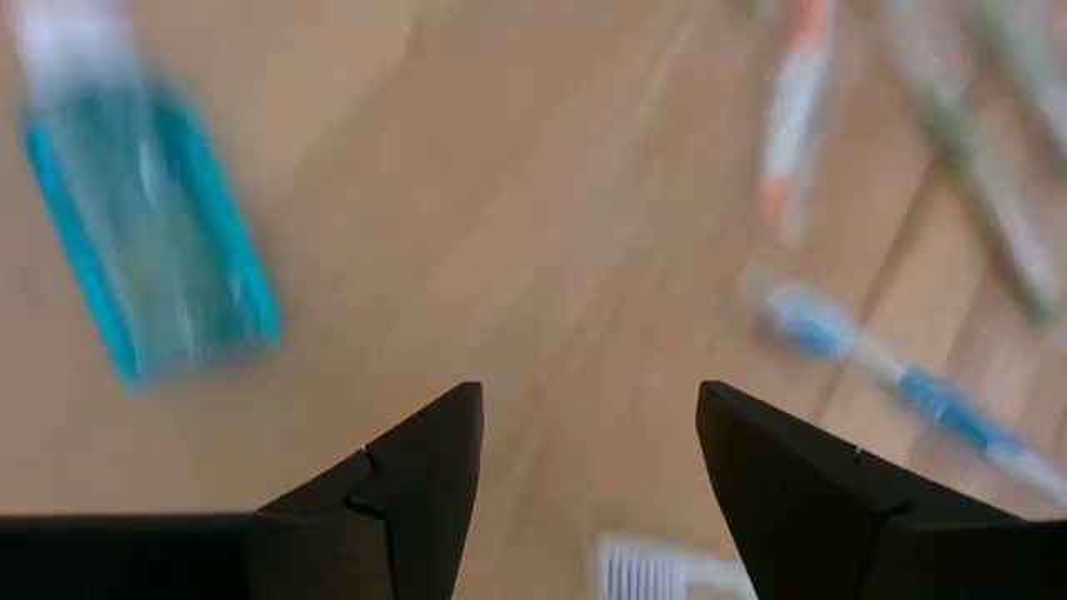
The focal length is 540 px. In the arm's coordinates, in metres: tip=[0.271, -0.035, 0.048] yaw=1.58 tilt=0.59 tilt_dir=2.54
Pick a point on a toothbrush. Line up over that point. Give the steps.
Toothbrush: at (791, 149)
Going straight down, the gripper lands at: (505, 390)
Gap right in the image ≈ 0.111 m
Gap up in the image ≈ 0.090 m
Image right, in the arm's axes = (cos(yaw), sin(yaw)) = (cos(1.58), sin(1.58)) = (-0.009, 1.000)
Image up, in the arm's axes = (-sin(yaw), cos(yaw)) = (-1.000, -0.009)
Move = gap right × image right + gap up × image up = 0.111 × (-0.009, 1.000) + 0.090 × (-1.000, -0.009) = (-0.091, 0.110) m
Goal = tip + move = (0.271, -0.035) + (-0.091, 0.110) = (0.180, 0.075) m
Distance to move = √((-0.091)² + 0.110²) = 0.143 m
Lined up before the move (within 0.02 m)? 0.143 ≥ 0.02, so no
